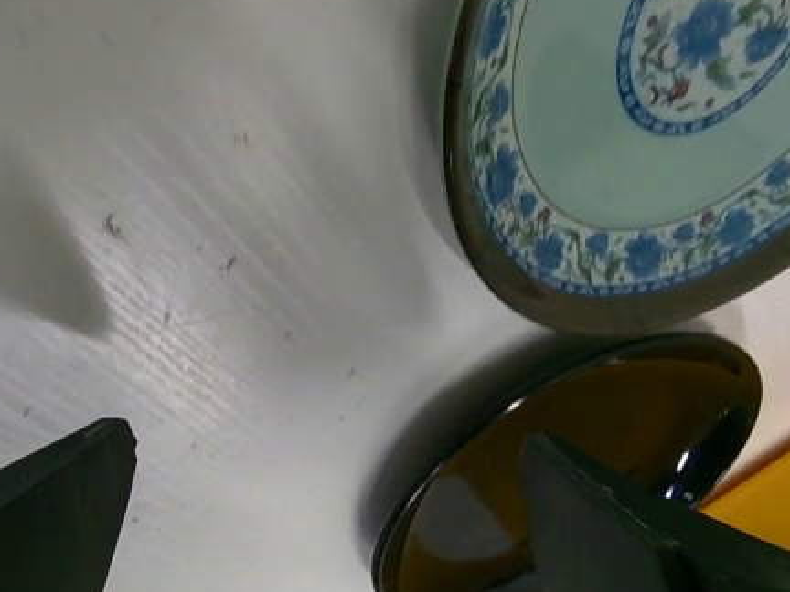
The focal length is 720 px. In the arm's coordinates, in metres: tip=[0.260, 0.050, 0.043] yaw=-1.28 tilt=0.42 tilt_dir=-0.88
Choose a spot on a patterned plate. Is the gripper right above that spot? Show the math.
Patterned plate: at (699, 97)
Going straight down, the gripper lands at: (272, 339)
Error right in the image: about 0.106 m
Error up in the image: about 0.047 m
Image right, in the arm's axes = (cos(yaw), sin(yaw)) = (cos(-1.28), sin(-1.28)) = (0.287, -0.958)
Image up, in the arm's axes = (-sin(yaw), cos(yaw)) = (0.958, 0.287)
Move = error right * image right + error up * image up = 0.106 * (0.287, -0.958) + 0.047 * (0.958, 0.287) = (0.075, -0.088) m
Target = tip + move = (0.260, 0.050) + (0.075, -0.088) = (0.335, -0.038) m
Length of the move = sqrt(0.075^2 + (-0.088)^2) = 0.116 m
Lined up (within 0.02 m)? 0.116 >= 0.02, so no
